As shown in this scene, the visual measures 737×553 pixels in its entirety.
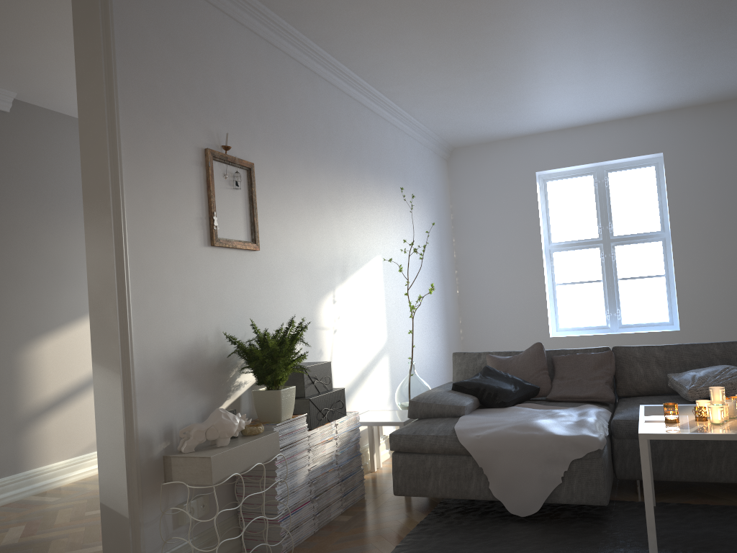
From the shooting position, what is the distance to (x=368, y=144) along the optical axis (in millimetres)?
4957

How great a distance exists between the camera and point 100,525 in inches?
140

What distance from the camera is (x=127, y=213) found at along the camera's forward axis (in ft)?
8.38

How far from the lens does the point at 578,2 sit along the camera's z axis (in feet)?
12.2

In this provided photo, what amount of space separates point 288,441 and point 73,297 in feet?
8.91

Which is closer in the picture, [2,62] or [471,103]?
[2,62]

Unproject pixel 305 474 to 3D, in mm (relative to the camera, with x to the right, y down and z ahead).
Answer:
(-311, 930, 3154)

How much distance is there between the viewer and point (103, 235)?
2.49 meters

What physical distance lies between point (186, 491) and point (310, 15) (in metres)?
2.62

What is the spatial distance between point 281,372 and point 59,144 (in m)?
3.08

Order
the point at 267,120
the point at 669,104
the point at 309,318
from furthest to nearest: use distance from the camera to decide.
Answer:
the point at 669,104 > the point at 309,318 > the point at 267,120

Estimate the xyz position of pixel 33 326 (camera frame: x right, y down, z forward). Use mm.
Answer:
(-2380, 284, 4534)

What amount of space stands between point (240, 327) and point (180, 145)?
92 cm

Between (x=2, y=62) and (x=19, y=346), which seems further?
(x=19, y=346)

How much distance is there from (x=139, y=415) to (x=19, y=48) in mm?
2567

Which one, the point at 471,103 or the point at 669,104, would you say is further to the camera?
the point at 669,104

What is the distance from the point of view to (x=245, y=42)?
3.46 metres

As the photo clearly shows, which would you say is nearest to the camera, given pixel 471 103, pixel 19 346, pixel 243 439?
pixel 243 439

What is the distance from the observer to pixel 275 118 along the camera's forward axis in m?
3.68

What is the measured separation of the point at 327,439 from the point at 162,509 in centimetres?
100

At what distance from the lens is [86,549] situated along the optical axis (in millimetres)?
3187

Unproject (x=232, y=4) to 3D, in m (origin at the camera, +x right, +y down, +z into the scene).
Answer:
(-0.70, -1.46, 3.30)

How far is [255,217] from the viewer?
11.0 ft
